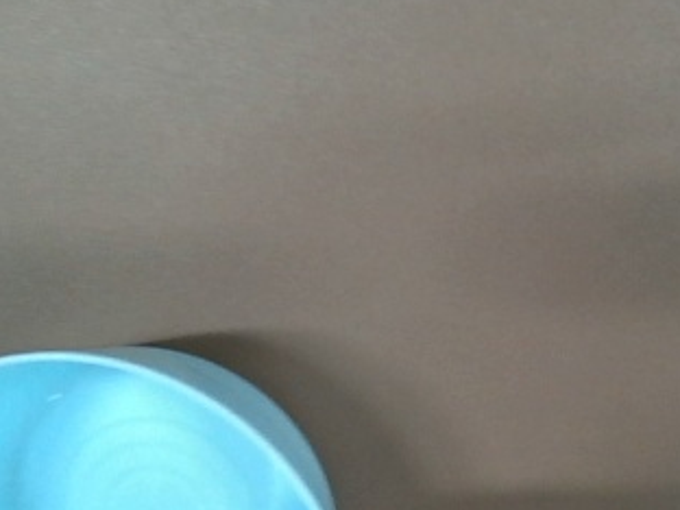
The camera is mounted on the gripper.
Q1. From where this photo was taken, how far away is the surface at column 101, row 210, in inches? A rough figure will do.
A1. 8

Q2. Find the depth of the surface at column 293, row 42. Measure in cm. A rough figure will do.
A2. 20

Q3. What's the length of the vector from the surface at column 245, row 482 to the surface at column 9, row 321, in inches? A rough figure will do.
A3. 3

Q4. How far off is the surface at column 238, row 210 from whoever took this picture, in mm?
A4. 210

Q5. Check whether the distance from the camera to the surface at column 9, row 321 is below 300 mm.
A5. yes

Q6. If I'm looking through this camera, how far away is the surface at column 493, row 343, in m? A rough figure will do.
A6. 0.20

